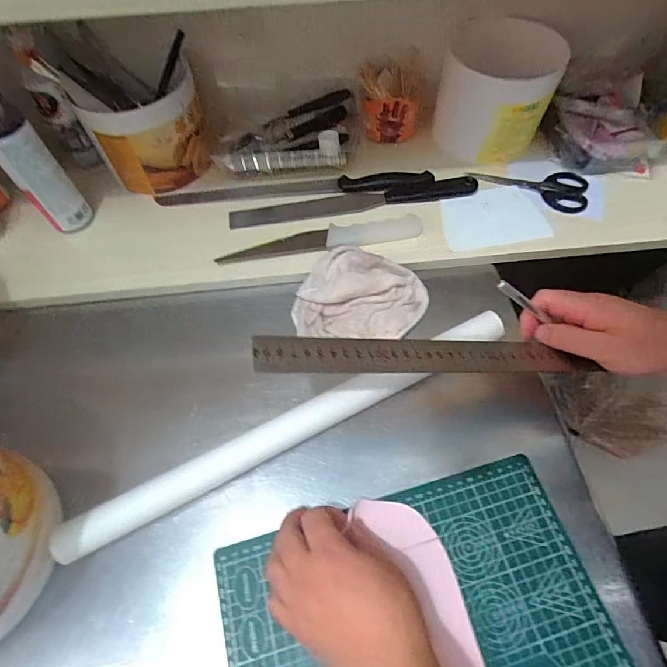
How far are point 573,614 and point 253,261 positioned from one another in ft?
1.488

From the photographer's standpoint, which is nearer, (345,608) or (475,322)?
(345,608)

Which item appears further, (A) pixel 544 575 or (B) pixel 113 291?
(B) pixel 113 291

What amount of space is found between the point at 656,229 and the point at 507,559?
1.444ft

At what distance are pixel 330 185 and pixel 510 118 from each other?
242mm

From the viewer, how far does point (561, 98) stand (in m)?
0.575

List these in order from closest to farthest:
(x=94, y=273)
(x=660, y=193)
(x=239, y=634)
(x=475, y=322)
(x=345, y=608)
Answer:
(x=345, y=608), (x=239, y=634), (x=475, y=322), (x=94, y=273), (x=660, y=193)

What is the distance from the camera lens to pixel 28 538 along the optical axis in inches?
12.84

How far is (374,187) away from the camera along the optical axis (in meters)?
0.545

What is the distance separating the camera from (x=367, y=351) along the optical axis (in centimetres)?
31.7

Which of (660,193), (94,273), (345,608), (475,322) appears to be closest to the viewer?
(345,608)

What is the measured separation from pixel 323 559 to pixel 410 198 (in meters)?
0.431

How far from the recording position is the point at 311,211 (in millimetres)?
533

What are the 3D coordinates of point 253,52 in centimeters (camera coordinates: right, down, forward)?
(-9.5, -33.3, 49.2)

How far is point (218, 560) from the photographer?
355 millimetres

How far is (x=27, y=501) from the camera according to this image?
32.8 cm

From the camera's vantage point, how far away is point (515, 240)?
50.5 centimetres

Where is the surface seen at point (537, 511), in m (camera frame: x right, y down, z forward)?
(0.181, 0.158, 0.367)

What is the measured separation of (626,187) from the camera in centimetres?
54.8

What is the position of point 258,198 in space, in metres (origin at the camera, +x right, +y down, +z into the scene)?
(-0.099, -0.178, 0.546)

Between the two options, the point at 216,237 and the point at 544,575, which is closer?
the point at 544,575

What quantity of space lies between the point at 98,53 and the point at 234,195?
0.213 meters

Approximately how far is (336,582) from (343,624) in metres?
0.023
